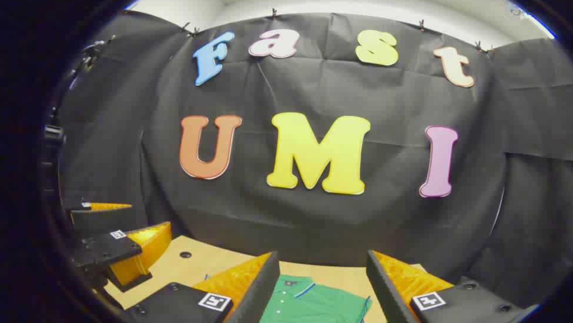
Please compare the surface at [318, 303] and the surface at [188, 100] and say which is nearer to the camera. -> The surface at [318, 303].
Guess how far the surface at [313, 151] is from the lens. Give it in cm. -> ~67.2cm.
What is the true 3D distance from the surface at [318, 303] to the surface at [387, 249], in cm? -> ~37.6cm.
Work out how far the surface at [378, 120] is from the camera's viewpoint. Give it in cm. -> ~63.4cm.
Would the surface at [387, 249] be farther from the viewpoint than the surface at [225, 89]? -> No.
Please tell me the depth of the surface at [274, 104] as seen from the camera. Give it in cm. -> ~71.4cm.
